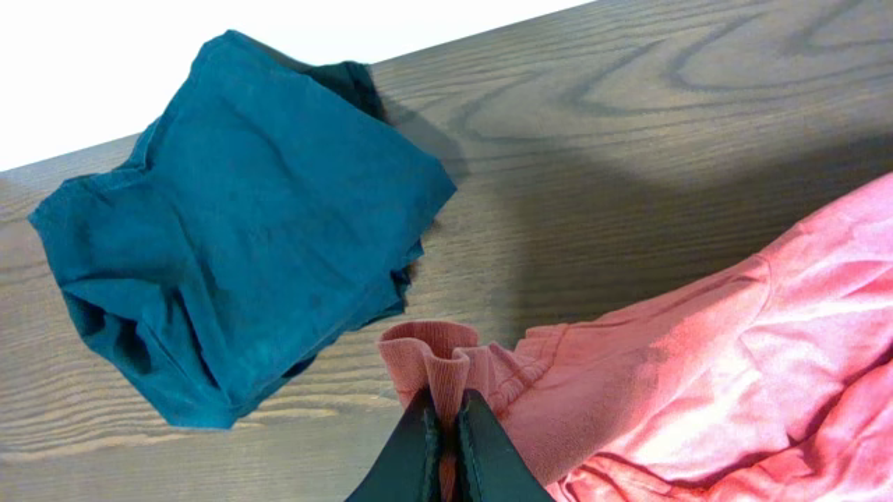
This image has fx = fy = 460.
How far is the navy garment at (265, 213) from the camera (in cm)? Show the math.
Actual span ≈ 32.0 cm
Edges: (113, 362), (380, 102)
Span in pixels = √((380 − 113)² + (362 − 102)²) = 373 px
Distance from the camera = focal length × actual span / span in pixels = 460 × 32.0 / 373 = 39.5 cm
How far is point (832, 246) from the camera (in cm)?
31.5
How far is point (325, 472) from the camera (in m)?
0.398
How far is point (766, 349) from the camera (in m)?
0.330
